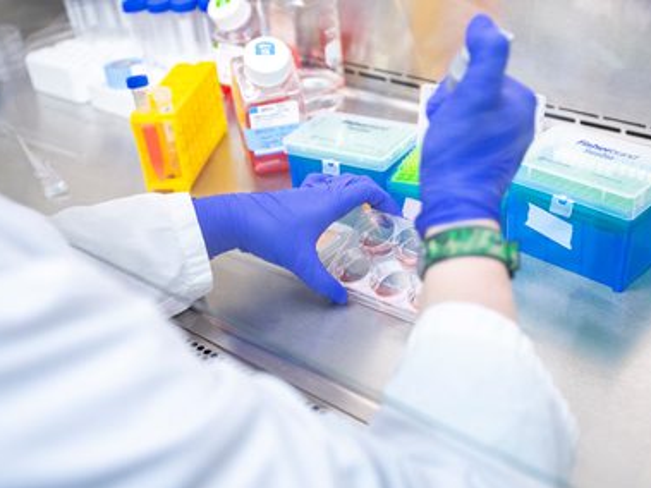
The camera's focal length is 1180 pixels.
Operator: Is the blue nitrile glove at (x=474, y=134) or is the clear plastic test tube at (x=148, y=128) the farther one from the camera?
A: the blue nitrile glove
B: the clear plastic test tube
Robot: B
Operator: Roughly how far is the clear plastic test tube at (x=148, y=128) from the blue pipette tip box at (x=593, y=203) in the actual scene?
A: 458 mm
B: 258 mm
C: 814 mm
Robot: A
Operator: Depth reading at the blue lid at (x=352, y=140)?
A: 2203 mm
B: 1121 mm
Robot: B
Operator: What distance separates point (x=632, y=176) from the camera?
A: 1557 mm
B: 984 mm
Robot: B
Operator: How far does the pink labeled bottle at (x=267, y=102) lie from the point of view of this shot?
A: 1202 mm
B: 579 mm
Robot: A
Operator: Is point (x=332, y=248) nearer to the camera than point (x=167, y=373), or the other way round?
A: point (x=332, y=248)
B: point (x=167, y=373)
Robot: B
